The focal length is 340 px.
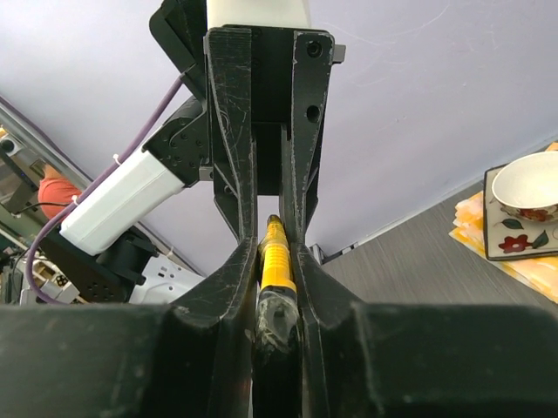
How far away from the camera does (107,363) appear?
30 millimetres

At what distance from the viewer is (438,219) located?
0.646m

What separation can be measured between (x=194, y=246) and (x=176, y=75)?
0.389m

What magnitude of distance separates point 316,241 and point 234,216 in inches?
24.68

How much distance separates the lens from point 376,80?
24.27 inches

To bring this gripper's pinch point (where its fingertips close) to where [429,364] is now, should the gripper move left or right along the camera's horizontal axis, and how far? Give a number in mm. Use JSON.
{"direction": "right", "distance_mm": 16}

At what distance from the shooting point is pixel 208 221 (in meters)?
0.771

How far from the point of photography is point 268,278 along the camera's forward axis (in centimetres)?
9.6

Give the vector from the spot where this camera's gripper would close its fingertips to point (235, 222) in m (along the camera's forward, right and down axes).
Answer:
(0.046, -0.023, -0.010)

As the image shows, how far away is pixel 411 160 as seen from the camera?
70.3cm

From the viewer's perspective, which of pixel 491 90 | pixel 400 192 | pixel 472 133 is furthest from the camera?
pixel 400 192

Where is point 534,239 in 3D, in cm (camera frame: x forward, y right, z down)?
(48.4, 36.5, 4.5)

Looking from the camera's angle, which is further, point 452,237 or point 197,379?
point 452,237

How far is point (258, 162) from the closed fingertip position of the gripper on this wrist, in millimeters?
74

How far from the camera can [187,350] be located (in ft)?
0.144

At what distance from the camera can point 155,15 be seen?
24.0cm

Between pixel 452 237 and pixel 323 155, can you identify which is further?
pixel 323 155

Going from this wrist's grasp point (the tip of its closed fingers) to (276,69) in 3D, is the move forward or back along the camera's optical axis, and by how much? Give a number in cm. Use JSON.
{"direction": "forward", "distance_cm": 3.2}

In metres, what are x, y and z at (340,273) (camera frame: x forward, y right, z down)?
(0.703, 0.124, 0.134)

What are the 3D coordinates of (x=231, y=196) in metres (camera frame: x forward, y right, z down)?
(0.212, -0.030, -0.008)

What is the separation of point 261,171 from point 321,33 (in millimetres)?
83

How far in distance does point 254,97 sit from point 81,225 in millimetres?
289

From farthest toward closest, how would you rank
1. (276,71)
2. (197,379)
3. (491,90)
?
1. (491,90)
2. (276,71)
3. (197,379)

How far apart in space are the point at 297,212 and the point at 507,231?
1.617 feet

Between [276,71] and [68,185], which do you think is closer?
[276,71]

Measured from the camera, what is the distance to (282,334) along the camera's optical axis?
0.245 feet

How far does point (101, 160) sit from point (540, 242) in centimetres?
77.1
